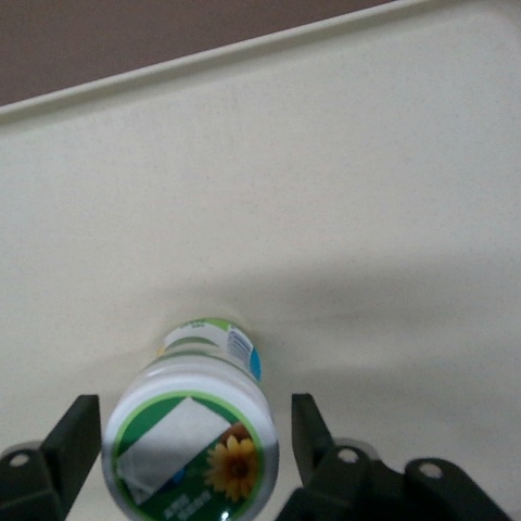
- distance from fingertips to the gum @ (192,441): 26 mm
